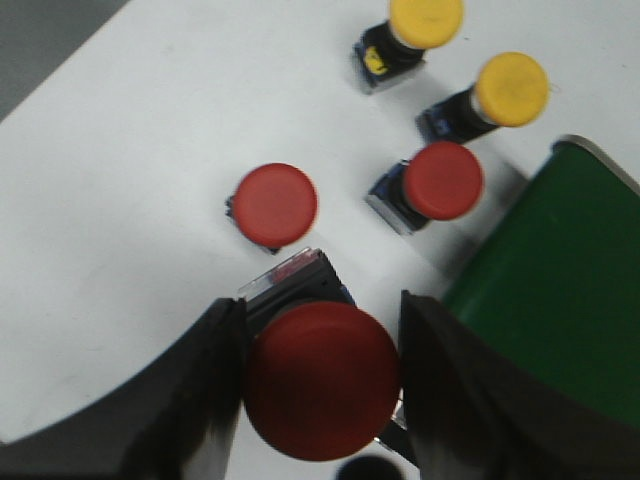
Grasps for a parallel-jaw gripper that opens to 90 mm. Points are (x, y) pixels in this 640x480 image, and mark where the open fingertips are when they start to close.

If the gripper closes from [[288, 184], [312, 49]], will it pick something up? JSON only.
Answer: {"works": false, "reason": "finger_hits_object"}

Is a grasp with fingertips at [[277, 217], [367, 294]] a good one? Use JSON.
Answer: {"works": false, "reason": "finger_hits_object"}

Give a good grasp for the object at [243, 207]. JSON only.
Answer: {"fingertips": [[223, 171], [316, 249]]}

